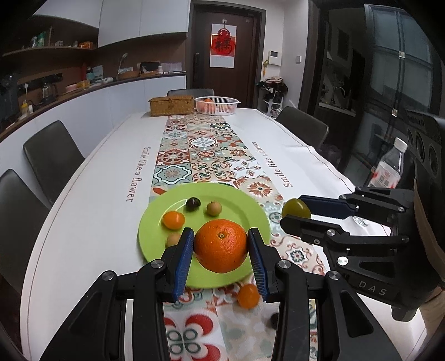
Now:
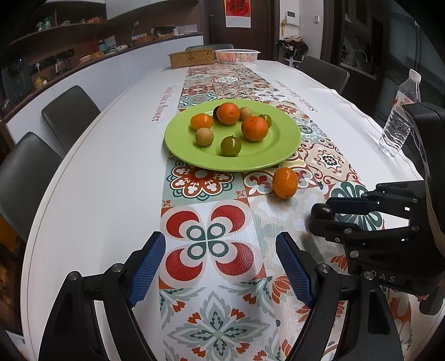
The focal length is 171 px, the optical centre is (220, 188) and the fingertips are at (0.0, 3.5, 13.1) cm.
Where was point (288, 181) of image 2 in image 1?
[251, 299]
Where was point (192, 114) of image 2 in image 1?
[165, 207]
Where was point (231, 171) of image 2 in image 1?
[201, 287]
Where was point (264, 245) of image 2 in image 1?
[229, 345]
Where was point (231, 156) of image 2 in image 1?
[201, 267]
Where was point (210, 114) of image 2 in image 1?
[182, 209]
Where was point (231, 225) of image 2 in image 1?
[202, 330]
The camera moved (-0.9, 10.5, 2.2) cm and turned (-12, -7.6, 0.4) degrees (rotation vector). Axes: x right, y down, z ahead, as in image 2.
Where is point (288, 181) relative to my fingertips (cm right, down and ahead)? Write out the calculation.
Match in image 1: (251, 299)
Lens distortion: too large to triangulate
Estimated depth ≈ 17.4 cm
Right of the camera ≈ 7.2 cm
Down from the camera ≈ -0.8 cm
From the fingertips = (right, down, depth) - fingertips = (7.2, -0.8, 17.4) - (0.0, 3.5, 13.1) = (7.2, -4.3, 4.3) cm
Between the fingers? no
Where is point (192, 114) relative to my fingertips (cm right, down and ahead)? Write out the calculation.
Match in image 1: (165, 207)
Lens distortion: too large to triangulate
Estimated depth ≈ 30.0 cm
Right of the camera ≈ -5.3 cm
Down from the camera ≈ -14.1 cm
From the fingertips = (right, down, depth) - fingertips = (-5.3, -14.1, 30.0) - (0.0, 3.5, 13.1) = (-5.3, -17.6, 16.9) cm
Between the fingers? no
